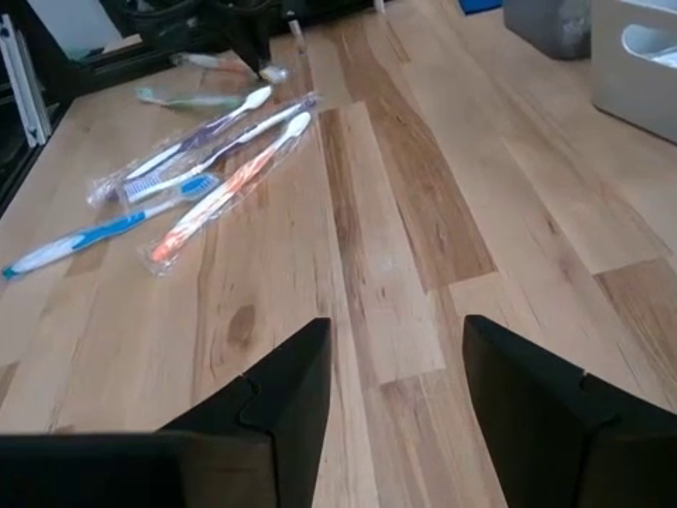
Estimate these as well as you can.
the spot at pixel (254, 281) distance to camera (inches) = 11.7
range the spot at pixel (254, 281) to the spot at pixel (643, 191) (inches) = 9.6
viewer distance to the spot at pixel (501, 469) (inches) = 3.3
